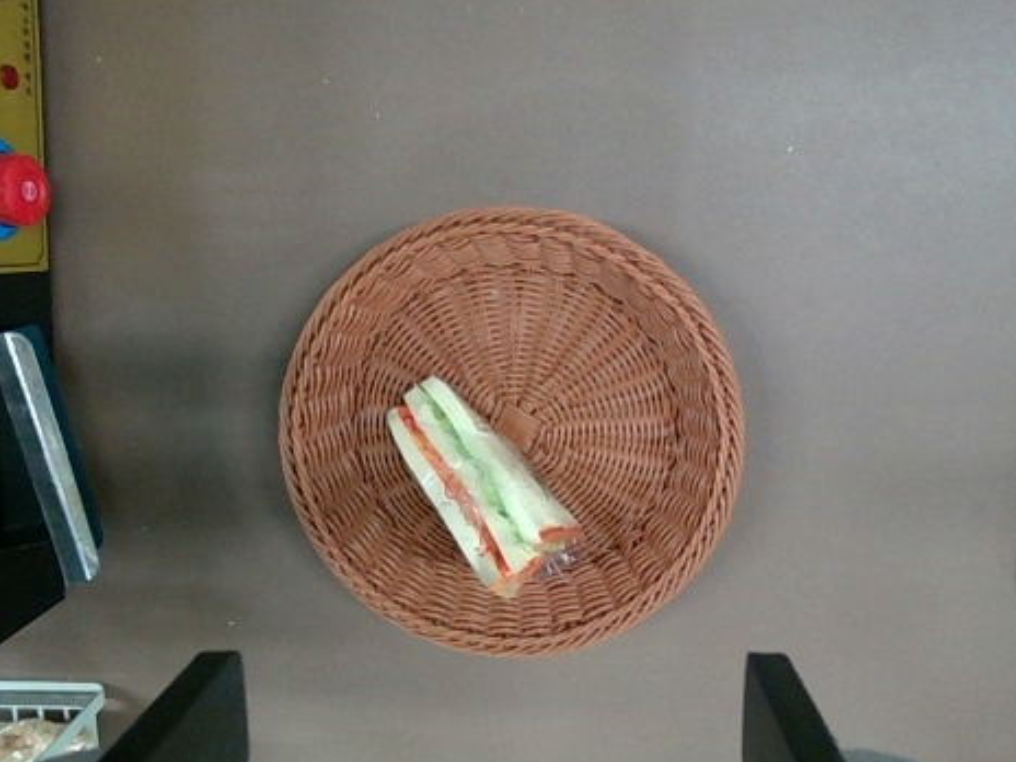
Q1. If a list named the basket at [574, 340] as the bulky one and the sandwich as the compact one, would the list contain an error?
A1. No

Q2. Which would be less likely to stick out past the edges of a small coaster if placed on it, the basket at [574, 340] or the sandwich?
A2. The sandwich

